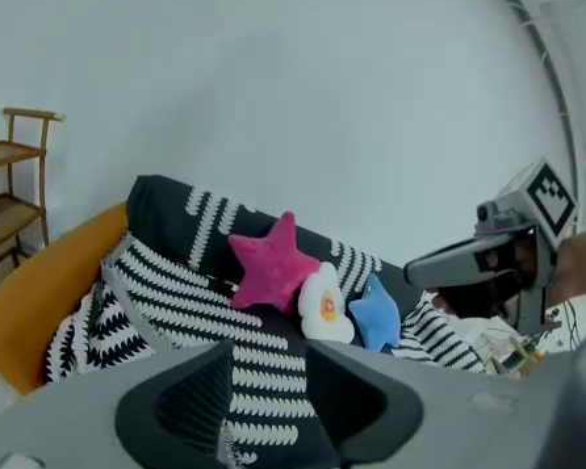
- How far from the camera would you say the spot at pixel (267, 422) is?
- It's 336 mm away.
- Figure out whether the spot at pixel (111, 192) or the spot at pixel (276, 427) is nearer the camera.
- The spot at pixel (276, 427) is in front.
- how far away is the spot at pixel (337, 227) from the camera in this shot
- The depth is 870 mm.
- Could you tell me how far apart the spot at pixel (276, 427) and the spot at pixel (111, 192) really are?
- 944 mm
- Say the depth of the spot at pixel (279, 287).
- Depth: 627 mm.
